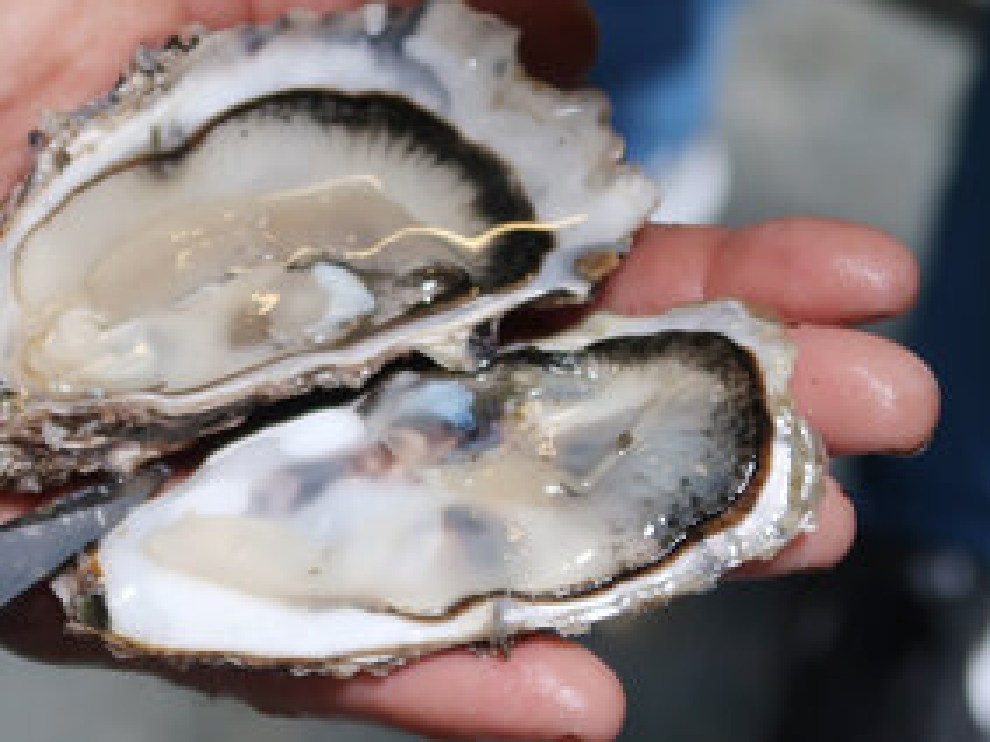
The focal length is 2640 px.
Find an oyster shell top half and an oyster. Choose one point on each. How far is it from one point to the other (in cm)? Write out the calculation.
Oyster shell top half: pixel (264, 236), depth ≈ 37.0 cm
Oyster: pixel (470, 505), depth ≈ 35.3 cm
Offset in the image plane ≈ 4.6 cm
Depth offset = 37.0 - 35.3 = 1.7 cm
Straight-line distance = sqrt(offset in the image plane^2 + depth offset^2) = sqrt(4.6^2 + 1.7^2) = 4.9 cm
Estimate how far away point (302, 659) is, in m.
0.329
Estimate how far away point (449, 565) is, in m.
0.344
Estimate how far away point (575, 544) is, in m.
0.346
